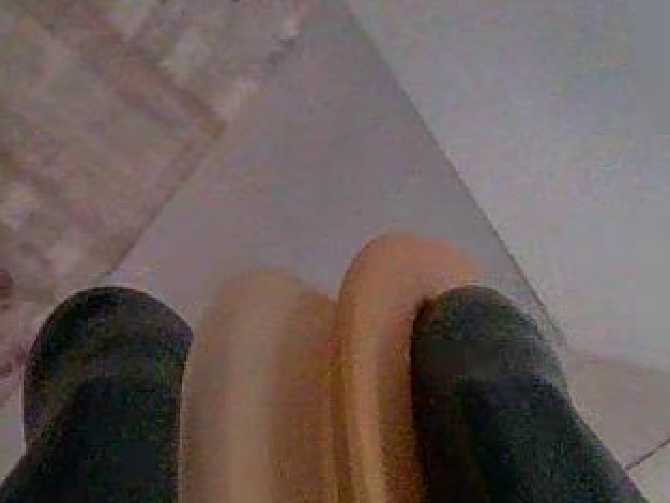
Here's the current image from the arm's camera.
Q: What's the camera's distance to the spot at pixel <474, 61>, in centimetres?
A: 53.4
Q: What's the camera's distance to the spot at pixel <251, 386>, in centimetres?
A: 7.5
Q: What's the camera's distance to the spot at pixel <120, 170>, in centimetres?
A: 63.9
